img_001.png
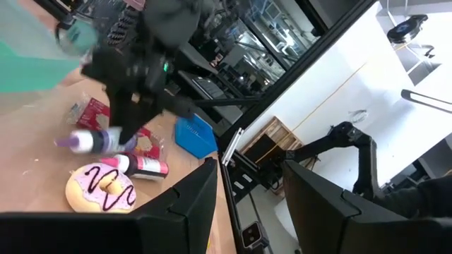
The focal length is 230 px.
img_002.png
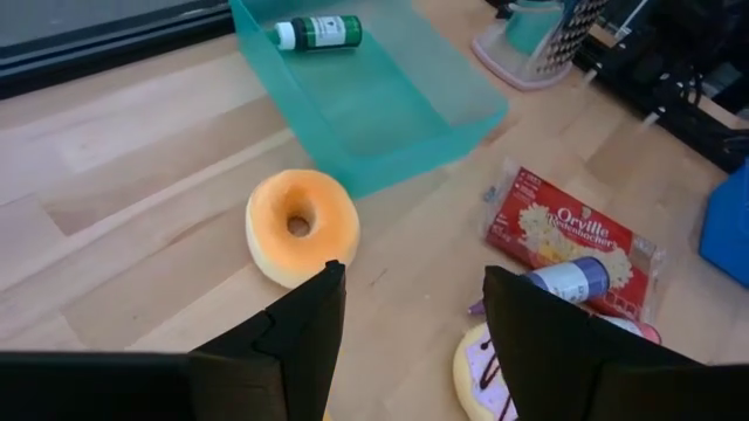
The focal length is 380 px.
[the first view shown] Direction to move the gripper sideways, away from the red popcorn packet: right.
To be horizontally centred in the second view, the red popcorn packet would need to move left.
